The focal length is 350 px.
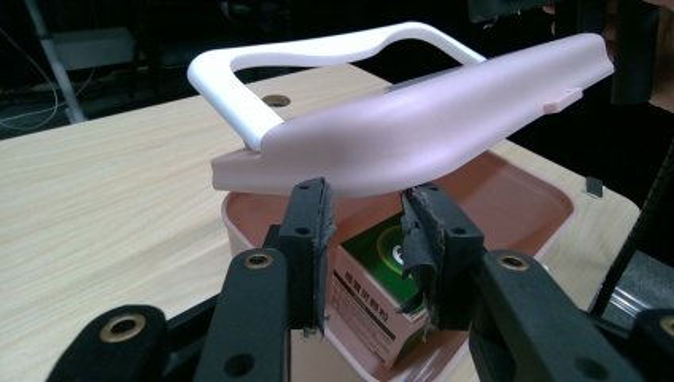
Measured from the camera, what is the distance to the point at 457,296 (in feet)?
0.258

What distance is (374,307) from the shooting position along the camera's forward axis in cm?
25.0

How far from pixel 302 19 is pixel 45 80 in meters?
1.299

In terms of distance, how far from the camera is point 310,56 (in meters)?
0.241

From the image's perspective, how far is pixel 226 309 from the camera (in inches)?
2.22

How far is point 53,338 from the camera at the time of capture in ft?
0.862

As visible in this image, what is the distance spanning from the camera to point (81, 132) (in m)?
0.471

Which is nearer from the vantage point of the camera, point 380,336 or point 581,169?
point 380,336

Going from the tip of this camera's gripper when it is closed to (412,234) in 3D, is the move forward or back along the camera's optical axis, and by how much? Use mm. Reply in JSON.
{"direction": "back", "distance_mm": 21}

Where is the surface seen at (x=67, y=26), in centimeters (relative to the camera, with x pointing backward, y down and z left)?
(-166.8, -80.3, 131.4)

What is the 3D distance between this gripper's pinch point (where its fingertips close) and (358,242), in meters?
0.157

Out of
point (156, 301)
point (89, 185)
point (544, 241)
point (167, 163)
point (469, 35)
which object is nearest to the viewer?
point (544, 241)

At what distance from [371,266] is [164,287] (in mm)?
190

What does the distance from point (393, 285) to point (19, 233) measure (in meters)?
0.363

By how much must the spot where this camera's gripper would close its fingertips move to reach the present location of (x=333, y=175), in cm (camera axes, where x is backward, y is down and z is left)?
(0.0, -0.7, 1.1)

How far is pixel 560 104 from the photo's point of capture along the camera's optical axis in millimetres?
167

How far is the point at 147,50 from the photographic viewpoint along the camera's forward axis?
120.5cm

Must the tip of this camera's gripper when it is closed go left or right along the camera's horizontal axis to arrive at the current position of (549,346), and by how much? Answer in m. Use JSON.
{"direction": "right", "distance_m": 0.021}

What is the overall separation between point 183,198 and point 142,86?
1807 mm

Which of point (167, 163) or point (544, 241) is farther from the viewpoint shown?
point (167, 163)

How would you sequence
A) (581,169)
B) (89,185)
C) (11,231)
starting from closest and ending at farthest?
(11,231) → (89,185) → (581,169)

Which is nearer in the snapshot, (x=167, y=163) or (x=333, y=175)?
(x=333, y=175)

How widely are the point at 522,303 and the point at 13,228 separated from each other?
0.449 meters

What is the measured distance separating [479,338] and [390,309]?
0.557ft

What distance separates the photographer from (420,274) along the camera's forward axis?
0.273 ft

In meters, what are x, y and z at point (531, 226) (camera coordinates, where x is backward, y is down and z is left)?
(-0.285, 0.029, -0.161)

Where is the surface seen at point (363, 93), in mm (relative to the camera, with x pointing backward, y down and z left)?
(-669, -190, -50)
